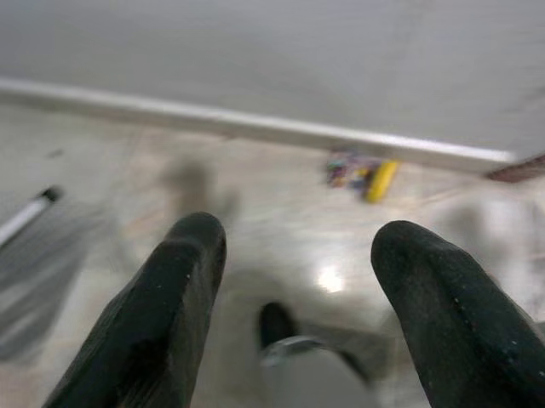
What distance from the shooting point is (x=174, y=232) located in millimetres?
82

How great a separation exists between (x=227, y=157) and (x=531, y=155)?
516mm

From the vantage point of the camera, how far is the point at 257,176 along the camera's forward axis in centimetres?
66.6

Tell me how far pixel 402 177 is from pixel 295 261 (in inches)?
10.32

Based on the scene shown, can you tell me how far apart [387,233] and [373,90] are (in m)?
0.403

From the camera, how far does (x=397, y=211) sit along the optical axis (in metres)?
0.662

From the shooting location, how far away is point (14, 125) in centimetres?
73.3

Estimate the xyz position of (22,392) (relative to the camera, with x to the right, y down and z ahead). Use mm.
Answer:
(-434, 325, 599)

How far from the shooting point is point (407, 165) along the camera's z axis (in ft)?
2.209

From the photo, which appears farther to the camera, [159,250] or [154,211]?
[154,211]

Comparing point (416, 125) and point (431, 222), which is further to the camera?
point (431, 222)

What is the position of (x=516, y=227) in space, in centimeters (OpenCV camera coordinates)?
(46.5, 4.5, 66.5)

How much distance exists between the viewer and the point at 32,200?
638mm

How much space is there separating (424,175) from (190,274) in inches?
26.85

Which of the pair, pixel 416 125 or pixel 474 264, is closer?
pixel 474 264

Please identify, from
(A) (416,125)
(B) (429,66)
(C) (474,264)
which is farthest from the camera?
(A) (416,125)

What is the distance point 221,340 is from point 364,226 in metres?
0.333

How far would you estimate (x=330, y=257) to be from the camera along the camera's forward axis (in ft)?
2.125

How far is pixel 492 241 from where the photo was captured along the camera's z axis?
66.0 centimetres

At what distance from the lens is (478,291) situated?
2.51 inches

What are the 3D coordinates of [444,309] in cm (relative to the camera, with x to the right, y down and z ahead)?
(3.3, 2.0, 6.7)

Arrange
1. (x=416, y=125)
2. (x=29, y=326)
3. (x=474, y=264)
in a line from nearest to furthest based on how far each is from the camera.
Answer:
(x=474, y=264), (x=416, y=125), (x=29, y=326)

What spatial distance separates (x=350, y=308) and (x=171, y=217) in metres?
0.372
